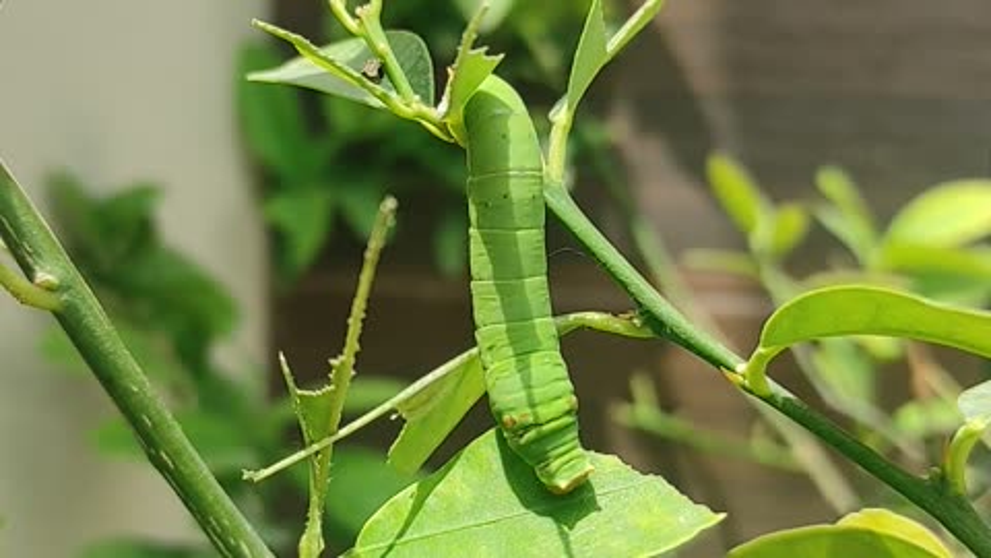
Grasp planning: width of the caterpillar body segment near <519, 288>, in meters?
roughly 0.007 metres

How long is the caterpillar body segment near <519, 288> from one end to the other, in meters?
around 0.041 metres

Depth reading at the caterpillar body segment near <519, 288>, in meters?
I'd say 0.223 metres.

